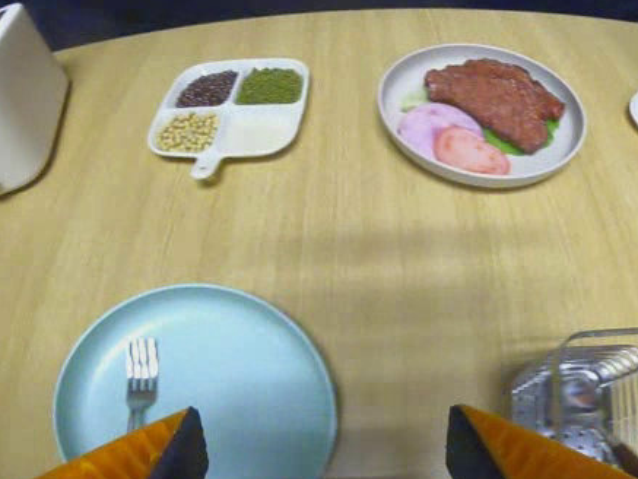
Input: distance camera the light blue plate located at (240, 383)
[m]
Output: 0.313 metres.
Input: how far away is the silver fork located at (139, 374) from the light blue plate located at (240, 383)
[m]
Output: 0.077 metres.
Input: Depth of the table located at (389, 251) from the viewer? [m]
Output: 0.370 metres.
